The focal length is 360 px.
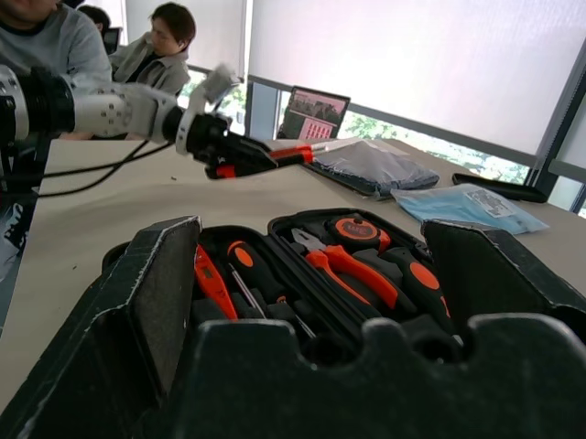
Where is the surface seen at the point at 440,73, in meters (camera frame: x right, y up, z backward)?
(0.386, 0.365, -0.900)

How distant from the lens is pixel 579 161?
72.2 cm

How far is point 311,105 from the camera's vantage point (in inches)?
43.95

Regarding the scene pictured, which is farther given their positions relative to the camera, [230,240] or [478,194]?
[478,194]

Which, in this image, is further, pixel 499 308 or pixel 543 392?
pixel 499 308

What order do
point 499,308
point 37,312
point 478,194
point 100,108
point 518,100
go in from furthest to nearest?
point 518,100 > point 478,194 > point 100,108 > point 37,312 > point 499,308

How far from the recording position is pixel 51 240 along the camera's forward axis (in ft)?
1.157

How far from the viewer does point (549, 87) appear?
731 millimetres

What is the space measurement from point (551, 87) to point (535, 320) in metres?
0.892

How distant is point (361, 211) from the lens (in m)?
0.437

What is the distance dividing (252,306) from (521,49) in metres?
0.840

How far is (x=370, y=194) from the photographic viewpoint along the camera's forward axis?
561mm

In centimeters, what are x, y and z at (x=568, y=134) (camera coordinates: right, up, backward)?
(58.1, 17.4, -73.8)

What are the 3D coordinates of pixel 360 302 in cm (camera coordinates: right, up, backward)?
(5.6, -6.4, -27.8)

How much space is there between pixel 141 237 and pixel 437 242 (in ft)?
0.235

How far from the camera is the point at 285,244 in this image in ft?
1.136

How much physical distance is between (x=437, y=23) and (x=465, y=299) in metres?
1.021

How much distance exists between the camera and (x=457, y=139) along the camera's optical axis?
86.7 cm

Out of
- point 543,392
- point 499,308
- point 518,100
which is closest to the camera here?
point 543,392

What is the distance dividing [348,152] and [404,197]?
0.535ft

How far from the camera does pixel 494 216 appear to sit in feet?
1.743

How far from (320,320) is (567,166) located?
73.7cm

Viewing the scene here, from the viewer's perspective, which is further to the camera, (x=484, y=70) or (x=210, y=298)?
(x=484, y=70)
